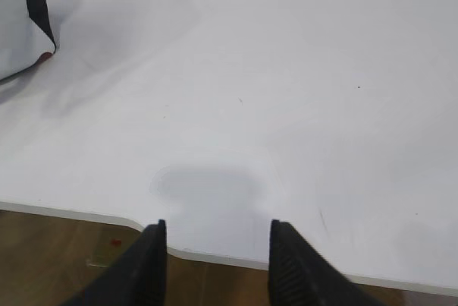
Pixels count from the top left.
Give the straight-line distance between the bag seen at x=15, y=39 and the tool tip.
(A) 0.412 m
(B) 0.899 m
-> A
